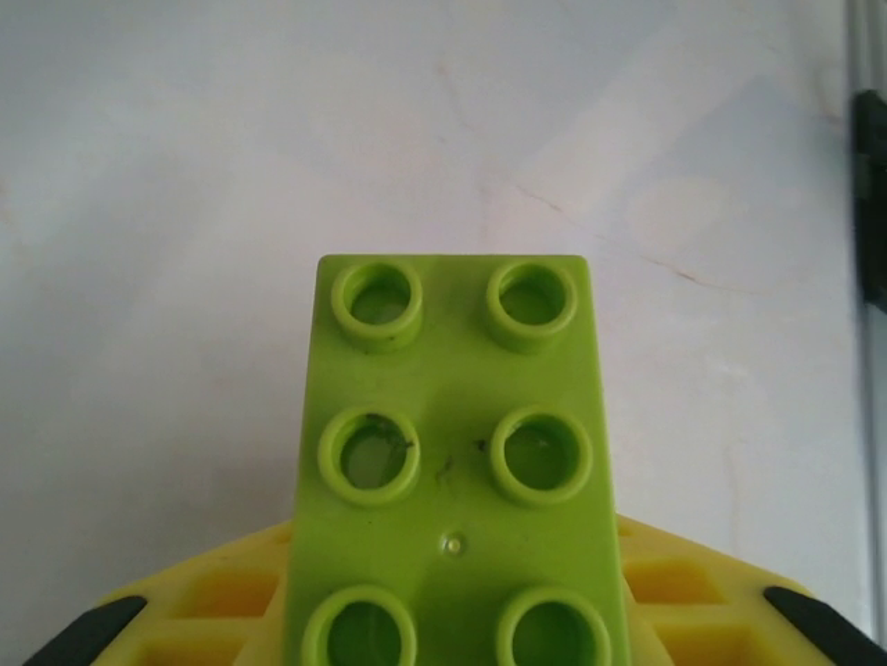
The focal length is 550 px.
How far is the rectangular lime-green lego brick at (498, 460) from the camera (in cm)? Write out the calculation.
Real span: about 3.2 cm
Opposite edges: (300, 460), (609, 460)
Span in the image = 609 - 300 = 309 px
Depth = focal length * real span / span in the image = 550 * 3.2 / 309 = 5.7 cm
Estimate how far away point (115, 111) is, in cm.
16.3
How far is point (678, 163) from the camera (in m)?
0.28
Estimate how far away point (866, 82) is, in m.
0.43
